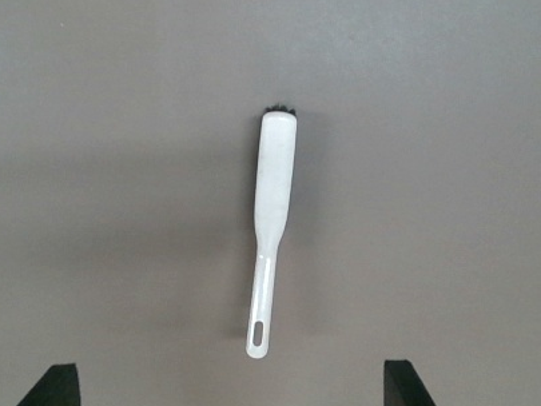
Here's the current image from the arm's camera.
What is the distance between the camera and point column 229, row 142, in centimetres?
It's about 61.7 cm away.

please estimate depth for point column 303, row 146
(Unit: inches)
24.2 in, roughly.

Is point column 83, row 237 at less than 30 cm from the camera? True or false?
False.

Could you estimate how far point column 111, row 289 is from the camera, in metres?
0.665 m or so.

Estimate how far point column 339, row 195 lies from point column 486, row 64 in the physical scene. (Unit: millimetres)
My estimate is 226 mm.

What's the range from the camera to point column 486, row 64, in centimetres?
Its depth is about 58.7 cm.

